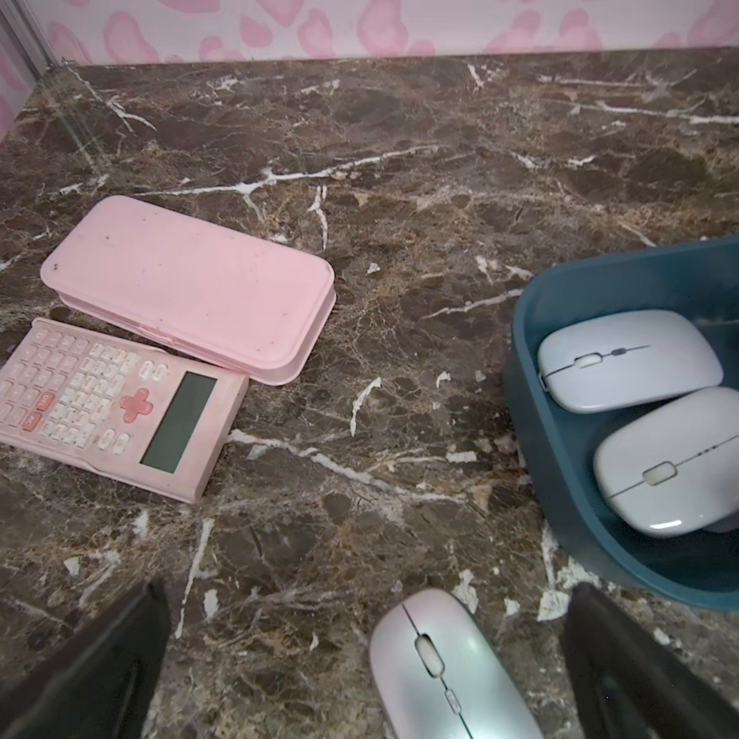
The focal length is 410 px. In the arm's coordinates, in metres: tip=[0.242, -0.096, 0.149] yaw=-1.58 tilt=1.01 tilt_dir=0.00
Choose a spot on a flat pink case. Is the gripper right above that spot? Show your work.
Flat pink case: at (193, 286)
Where the gripper would land: (364, 620)
Gap right in the picture ≈ -0.115 m
Gap up in the picture ≈ 0.184 m
Picture right, in the arm's axes = (cos(yaw), sin(yaw)) = (cos(-1.58), sin(-1.58)) = (-0.009, -1.000)
Picture up, in the arm's axes = (-sin(yaw), cos(yaw)) = (1.000, -0.009)
Move = gap right * picture right + gap up * picture up = -0.115 * (-0.009, -1.000) + 0.184 * (1.000, -0.009) = (0.185, 0.113) m
Target = tip + move = (0.242, -0.096) + (0.185, 0.113) = (0.427, 0.017) m
Length of the move = sqrt(0.185^2 + 0.113^2) = 0.217 m
Lined up (within 0.02 m)? 0.217 >= 0.02, so no
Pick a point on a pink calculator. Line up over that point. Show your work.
Pink calculator: at (109, 403)
Where the gripper would land: (364, 620)
Gap right in the picture ≈ -0.158 m
Gap up in the picture ≈ 0.110 m
Picture right, in the arm's axes = (cos(yaw), sin(yaw)) = (cos(-1.58), sin(-1.58)) = (-0.009, -1.000)
Picture up, in the arm's axes = (-sin(yaw), cos(yaw)) = (1.000, -0.009)
Move = gap right * picture right + gap up * picture up = -0.158 * (-0.009, -1.000) + 0.110 * (1.000, -0.009) = (0.111, 0.157) m
Target = tip + move = (0.242, -0.096) + (0.111, 0.157) = (0.353, 0.061) m
Length of the move = sqrt(0.111^2 + 0.157^2) = 0.192 m
Lined up before moving (within 0.02 m)? 0.192 >= 0.02, so no
